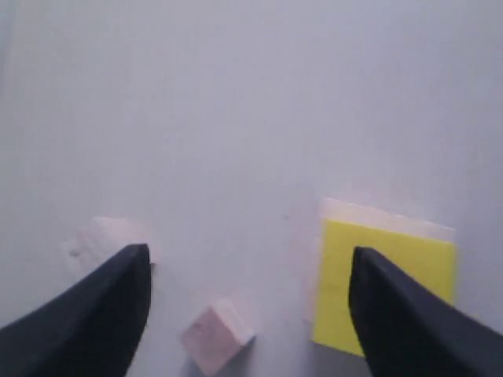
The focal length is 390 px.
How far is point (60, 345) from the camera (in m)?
0.067
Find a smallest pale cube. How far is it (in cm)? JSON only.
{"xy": [218, 334], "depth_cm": 29.5}
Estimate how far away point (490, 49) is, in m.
0.318
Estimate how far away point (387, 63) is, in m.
0.336
